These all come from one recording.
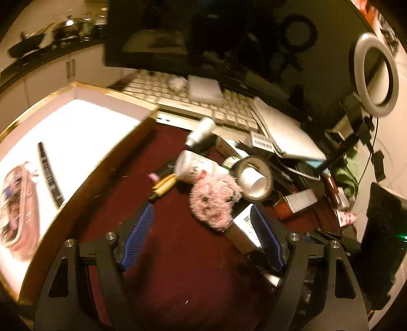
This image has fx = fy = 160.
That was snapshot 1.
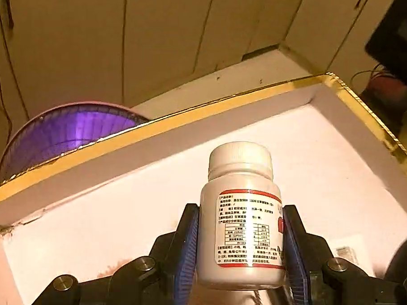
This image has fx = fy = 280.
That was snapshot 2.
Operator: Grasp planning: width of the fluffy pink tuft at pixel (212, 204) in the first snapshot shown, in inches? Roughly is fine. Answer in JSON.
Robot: {"answer_in": 2}
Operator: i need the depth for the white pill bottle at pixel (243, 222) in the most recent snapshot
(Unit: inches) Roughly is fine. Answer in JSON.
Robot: {"answer_in": 4}
